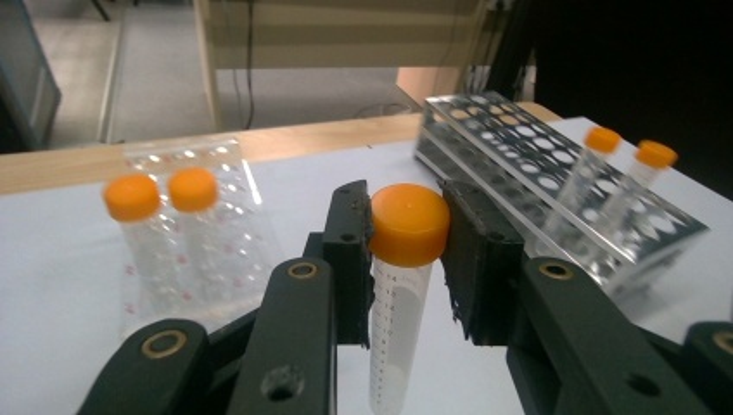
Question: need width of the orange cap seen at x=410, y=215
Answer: 1.9 cm.

